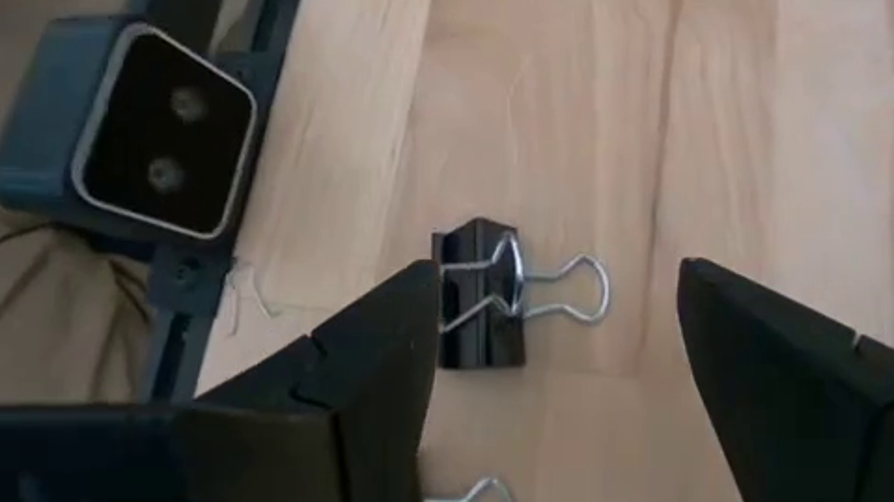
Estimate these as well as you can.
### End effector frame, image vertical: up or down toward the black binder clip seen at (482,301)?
Down

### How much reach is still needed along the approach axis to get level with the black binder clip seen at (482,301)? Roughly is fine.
1 inch

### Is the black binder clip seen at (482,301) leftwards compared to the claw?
Yes

